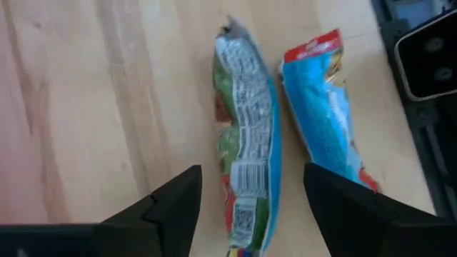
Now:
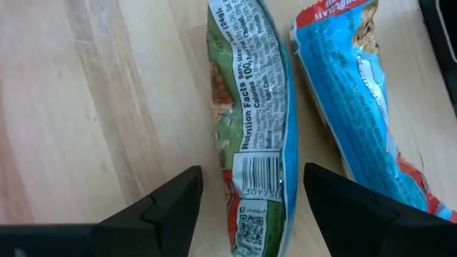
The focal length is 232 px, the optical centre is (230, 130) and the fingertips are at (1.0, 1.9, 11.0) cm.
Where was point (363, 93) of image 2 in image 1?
[331, 118]
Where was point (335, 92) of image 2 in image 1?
[310, 116]
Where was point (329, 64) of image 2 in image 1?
[306, 94]
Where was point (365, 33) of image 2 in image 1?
[334, 72]
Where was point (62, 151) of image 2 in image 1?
[92, 151]
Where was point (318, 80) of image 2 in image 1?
[298, 106]
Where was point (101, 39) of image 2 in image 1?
[129, 63]
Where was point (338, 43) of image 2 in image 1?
[313, 79]
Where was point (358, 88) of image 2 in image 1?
[326, 114]
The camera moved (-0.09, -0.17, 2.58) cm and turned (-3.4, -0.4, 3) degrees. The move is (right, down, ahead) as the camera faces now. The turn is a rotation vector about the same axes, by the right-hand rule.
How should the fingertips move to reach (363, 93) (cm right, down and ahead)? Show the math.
In image 1: (331, 118)
Lens distortion: small
Corrected for the turn = (331, 118) rotated by (3.4, 0.4, -3) degrees = (332, 99)
Shift in x = 332 - 363 = -31 px
Pixels from centre = 332 - 230 = 102 px
Depth = (focal length * move right - pixels from centre * move ahead) / shift = (232 * (-0.09) - 102 * 2.58) / (-31) = (-20.88 - 263.16) / (-31) = -284.04 / (-31) = 9.2 cm
Right of the camera = (x - centre x) * depth / focal length = (363 - 230) * 9.2 / 232 = 5.3 cm
Down from the camera = (y - centre y) * depth / focal length = (93 - 130) * 9.2 / 232 = -1.5 cm
From the fingertips = (right, down, depth) - fingertips = (5.3, -1.5, 9.2) - (1.0, 1.9, 11.0) = (4.3, -3.4, -1.8) cm
Would closing now pinch that exact spot? no
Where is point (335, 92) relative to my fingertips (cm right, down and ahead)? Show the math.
In image 1: (310, 116)
Lens distortion: small
Corrected for the turn = (310, 116) rotated by (3.4, 0.4, -3) degrees = (311, 98)
Shift in x = 311 - 335 = -24 px
Pixels from centre = 311 - 230 = 81 px
Depth = (focal length * move right - pixels from centre * move ahead) / shift = (232 * (-0.09) - 81 * 2.58) / (-24) = (-20.88 - 208.98) / (-24) = -229.86 / (-24) = 9.6 cm
Right of the camera = (x - centre x) * depth / focal length = (335 - 230) * 9.6 / 232 = 4.3 cm
Down from the camera = (y - centre y) * depth / focal length = (92 - 130) * 9.6 / 232 = -1.6 cm
From the fingertips = (right, down, depth) - fingertips = (4.3, -1.6, 9.6) - (1.0, 1.9, 11.0) = (3.3, -3.5, -1.4) cm
Would closing now pinch that exact spot? no
